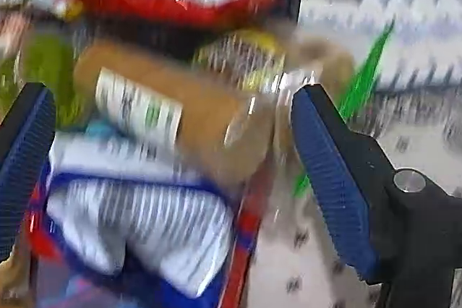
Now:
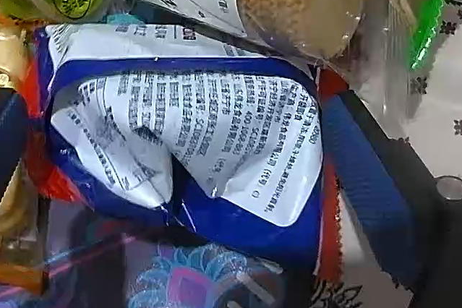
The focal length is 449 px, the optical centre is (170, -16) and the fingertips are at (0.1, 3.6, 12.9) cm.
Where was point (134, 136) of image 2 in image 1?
[101, 226]
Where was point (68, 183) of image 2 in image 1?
[55, 249]
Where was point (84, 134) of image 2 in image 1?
[68, 218]
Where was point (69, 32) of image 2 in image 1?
[62, 146]
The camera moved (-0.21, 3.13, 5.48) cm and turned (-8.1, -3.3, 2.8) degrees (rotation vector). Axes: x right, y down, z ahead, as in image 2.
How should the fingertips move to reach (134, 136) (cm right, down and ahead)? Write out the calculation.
Same point in image 1: (101, 226)
Lens distortion: too large to triangulate
Depth by eye ≈ 10.3 cm
Right of the camera = (x - centre x) · depth / focal length = (134 - 170) · 10.3 / 449 = -0.8 cm
Down from the camera = (y - centre y) · depth / focal length = (136 - (-16)) · 10.3 / 449 = 3.5 cm
Offset = (right, down, depth) - fingertips = (-0.8, 3.5, 10.3) - (0.1, 3.6, 12.9) = (-0.9, -0.1, -2.6) cm
Between the fingers? maybe
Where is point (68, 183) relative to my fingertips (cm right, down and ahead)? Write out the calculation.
Same point in image 1: (55, 249)
Lens distortion: too large to triangulate
Depth by eye ≈ 11.3 cm
Right of the camera ≈ -2.8 cm
Down from the camera ≈ 5.5 cm
Offset = (right, down, depth) - fingertips = (-2.8, 5.5, 11.3) - (0.1, 3.6, 12.9) = (-2.9, 1.9, -1.6) cm
Between the fingers? maybe
